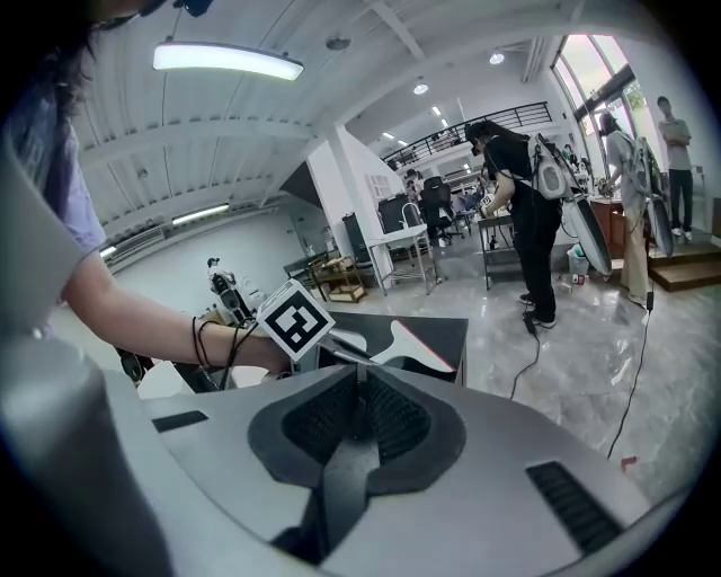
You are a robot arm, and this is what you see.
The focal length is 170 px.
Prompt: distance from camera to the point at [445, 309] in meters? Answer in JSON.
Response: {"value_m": 1.60}

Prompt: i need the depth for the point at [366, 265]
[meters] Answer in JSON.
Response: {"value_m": 2.91}

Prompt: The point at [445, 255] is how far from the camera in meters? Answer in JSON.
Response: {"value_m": 2.19}

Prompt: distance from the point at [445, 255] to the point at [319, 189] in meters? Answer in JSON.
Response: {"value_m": 2.42}

